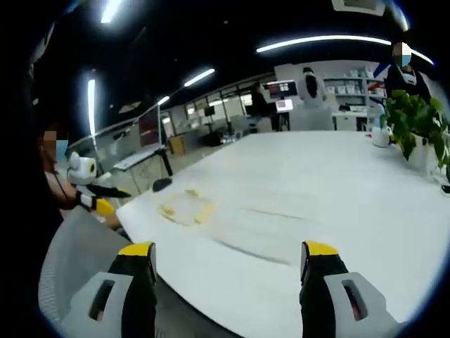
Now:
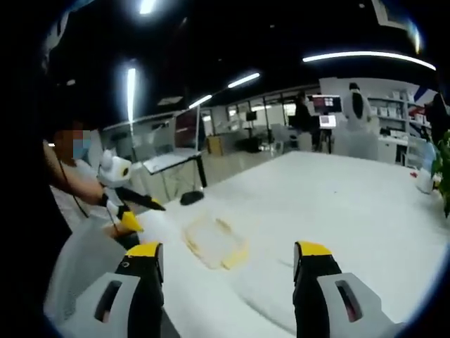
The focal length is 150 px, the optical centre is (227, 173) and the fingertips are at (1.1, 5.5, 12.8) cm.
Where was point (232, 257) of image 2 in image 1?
[203, 215]
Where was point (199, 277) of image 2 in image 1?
[177, 234]
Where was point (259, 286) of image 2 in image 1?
[230, 229]
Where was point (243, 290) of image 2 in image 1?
[217, 235]
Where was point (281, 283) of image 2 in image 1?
[252, 225]
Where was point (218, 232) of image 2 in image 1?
[188, 201]
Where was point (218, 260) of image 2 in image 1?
[191, 219]
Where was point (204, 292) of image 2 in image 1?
[184, 244]
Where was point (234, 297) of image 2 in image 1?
[209, 241]
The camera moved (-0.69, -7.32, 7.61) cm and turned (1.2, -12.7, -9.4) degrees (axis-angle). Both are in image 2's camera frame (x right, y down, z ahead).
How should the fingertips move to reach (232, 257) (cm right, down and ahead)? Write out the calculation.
Same point in image 1: (203, 215)
Lens distortion: too large to triangulate
Depth by eye ≈ 28.0 cm
Right of the camera ≈ 1.1 cm
Down from the camera ≈ 17.8 cm
From the fingertips = (right, down, depth) - fingertips = (1.1, 17.8, 28.0) - (1.1, 5.5, 12.8) = (0.0, 12.3, 15.2) cm
Between the fingers? no
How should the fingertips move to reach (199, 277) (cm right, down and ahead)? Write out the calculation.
Same point in image 1: (177, 234)
Lens distortion: too large to triangulate
Depth by eye ≈ 23.8 cm
Right of the camera ≈ -5.4 cm
Down from the camera ≈ 20.3 cm
From the fingertips = (right, down, depth) - fingertips = (-5.4, 20.3, 23.8) - (1.1, 5.5, 12.8) = (-6.5, 14.8, 11.0) cm
Between the fingers? no
